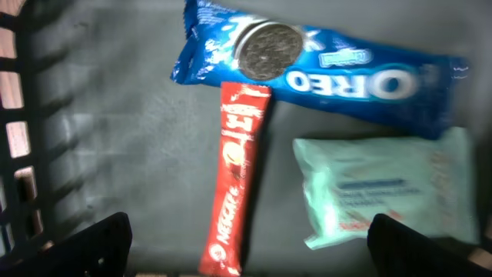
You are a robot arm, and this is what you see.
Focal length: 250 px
Suppose the picture is drawn on a screen starting at its bottom row. Which shows up first, the blue Oreo pack at pixel (x=347, y=77) or the pale green soft pack at pixel (x=384, y=188)? the pale green soft pack
Is 'go right' good advice for getting the gripper to the pale green soft pack at pixel (x=384, y=188), judging by the camera view? yes
